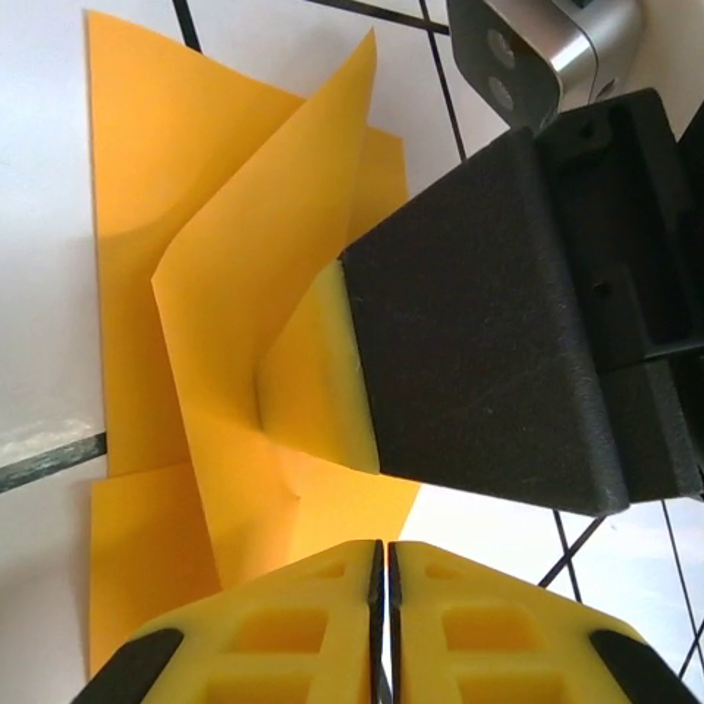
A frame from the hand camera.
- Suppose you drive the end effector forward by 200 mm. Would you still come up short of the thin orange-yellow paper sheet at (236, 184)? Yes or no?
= No.
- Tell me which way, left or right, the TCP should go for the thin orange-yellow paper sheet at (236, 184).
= left
